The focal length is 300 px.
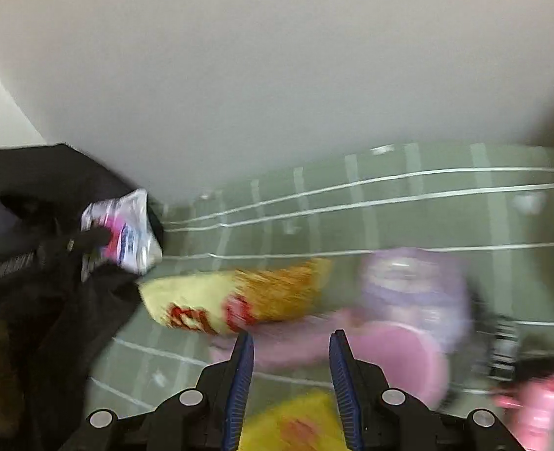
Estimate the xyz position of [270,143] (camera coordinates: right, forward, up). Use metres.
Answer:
(-0.006, 0.254, 0.070)

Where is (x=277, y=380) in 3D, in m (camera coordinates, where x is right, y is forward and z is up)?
(-0.001, 0.191, -0.106)

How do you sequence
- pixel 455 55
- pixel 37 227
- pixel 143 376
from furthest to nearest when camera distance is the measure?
pixel 37 227, pixel 143 376, pixel 455 55

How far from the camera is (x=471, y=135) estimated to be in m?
0.19

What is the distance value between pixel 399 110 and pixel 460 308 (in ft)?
0.47

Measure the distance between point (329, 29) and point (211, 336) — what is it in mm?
238

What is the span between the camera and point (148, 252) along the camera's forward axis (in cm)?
19.7

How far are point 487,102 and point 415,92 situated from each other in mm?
54

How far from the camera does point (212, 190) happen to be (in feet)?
1.03

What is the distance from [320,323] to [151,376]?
151mm

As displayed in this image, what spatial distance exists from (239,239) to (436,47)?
223mm

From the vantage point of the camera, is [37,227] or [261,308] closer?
[261,308]

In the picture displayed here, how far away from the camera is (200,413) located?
6.7 cm

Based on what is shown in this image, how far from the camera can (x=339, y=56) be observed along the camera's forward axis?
179 mm

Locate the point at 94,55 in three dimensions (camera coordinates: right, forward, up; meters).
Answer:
(-0.163, 0.205, 0.158)

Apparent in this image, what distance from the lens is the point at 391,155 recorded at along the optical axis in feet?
0.65

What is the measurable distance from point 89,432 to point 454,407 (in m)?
0.19

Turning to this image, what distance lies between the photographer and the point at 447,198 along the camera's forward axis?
169mm

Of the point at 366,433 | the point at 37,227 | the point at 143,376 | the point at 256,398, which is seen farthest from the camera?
the point at 37,227

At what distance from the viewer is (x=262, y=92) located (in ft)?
0.71

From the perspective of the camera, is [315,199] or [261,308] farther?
[315,199]

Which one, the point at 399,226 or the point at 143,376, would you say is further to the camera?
the point at 143,376

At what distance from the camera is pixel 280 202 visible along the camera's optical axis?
0.845 feet
